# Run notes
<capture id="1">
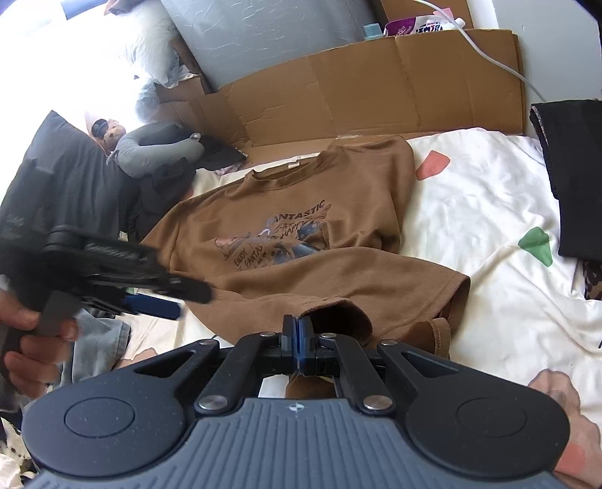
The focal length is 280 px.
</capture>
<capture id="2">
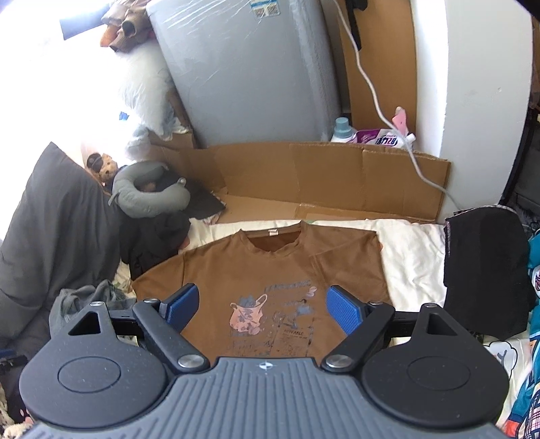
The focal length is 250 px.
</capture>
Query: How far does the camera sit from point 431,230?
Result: 60 cm
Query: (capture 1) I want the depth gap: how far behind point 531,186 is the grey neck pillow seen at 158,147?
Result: 36 cm
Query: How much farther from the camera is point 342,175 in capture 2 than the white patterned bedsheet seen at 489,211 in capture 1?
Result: 37 cm
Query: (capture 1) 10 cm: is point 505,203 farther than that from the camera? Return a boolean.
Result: true
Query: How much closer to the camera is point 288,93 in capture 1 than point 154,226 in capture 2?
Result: 13 cm
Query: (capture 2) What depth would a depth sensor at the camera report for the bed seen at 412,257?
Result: 57 cm
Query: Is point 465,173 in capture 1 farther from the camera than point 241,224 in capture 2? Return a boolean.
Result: false
